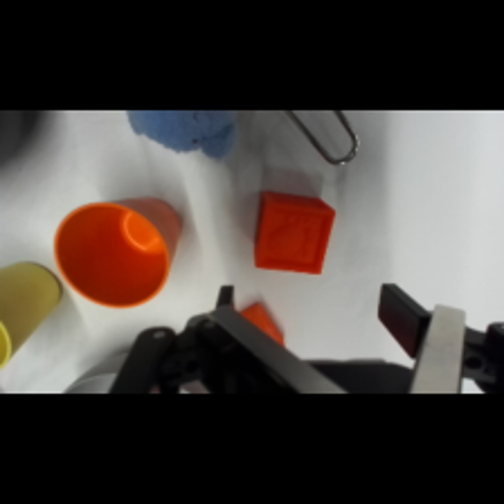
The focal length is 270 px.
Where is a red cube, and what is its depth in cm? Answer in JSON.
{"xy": [295, 232], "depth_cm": 21.2}
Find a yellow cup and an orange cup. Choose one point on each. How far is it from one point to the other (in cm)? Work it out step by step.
Yellow cup: pixel (23, 300), depth ≈ 23.0 cm
Orange cup: pixel (113, 253), depth ≈ 23.7 cm
Offset across the image ≈ 8.3 cm
Depth offset = 23.7 - 23.0 = 0.7 cm
Straight-line distance = √(offset across the image² + depth offset²) = √(8.3² + 0.7²) = 8.3 cm
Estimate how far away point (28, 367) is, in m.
0.31
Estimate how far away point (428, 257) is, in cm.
26.7
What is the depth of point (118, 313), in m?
0.29
